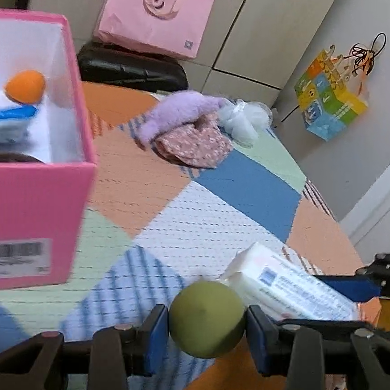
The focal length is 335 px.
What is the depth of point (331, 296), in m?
0.20
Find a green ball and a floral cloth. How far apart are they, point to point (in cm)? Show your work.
Green ball: at (207, 317), depth ≈ 14.5 cm
Floral cloth: at (195, 142), depth ≈ 36.0 cm
Offset across the image ≈ 14.0 cm
Depth offset = 36.0 - 14.5 = 21.5 cm
Total distance = √(offset across the image² + depth offset²) = √(14.0² + 21.5²) = 25.7 cm
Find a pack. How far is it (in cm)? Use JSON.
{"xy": [285, 281], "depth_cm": 19.7}
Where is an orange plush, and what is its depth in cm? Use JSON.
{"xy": [24, 86], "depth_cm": 31.7}
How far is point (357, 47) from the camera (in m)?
0.87
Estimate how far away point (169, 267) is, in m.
0.27
